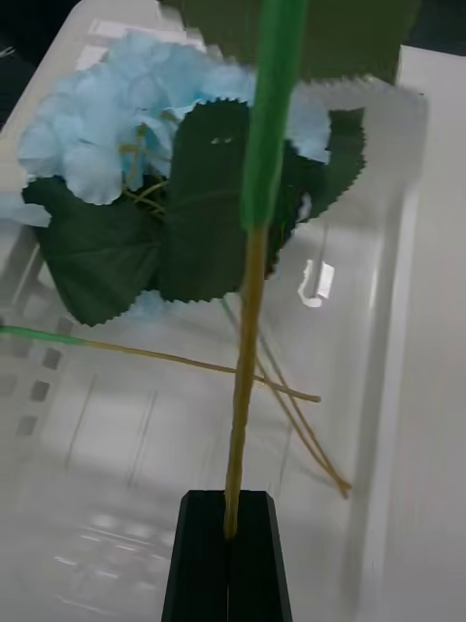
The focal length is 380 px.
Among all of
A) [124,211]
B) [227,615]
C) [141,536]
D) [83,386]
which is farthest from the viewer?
[83,386]

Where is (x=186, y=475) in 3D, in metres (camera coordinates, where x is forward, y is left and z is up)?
(0.282, 0.033, -0.122)

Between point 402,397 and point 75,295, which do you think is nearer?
point 75,295

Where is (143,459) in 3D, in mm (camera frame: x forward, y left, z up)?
(285, 66, -111)

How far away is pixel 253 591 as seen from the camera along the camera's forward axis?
78mm

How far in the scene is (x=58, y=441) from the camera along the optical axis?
0.287 metres

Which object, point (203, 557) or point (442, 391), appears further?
point (442, 391)

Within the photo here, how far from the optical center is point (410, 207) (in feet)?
1.040

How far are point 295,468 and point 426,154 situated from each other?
0.332 metres

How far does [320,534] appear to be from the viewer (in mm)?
269

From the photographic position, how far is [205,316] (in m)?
0.320

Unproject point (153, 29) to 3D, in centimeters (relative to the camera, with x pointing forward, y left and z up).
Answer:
(43.9, 9.0, 32.9)

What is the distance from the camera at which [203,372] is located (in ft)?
1.001

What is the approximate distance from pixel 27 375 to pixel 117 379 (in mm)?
66

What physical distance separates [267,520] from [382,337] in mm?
229

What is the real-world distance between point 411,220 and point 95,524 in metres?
0.337

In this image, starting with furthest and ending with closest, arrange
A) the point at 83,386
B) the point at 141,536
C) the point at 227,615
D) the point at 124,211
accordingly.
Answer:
1. the point at 83,386
2. the point at 141,536
3. the point at 124,211
4. the point at 227,615

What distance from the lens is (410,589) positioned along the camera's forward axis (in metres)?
0.267

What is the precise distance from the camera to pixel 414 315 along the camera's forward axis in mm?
330

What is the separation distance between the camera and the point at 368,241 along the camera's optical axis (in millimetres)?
341

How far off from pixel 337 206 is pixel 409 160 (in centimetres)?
6.9

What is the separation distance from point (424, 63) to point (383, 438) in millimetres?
414
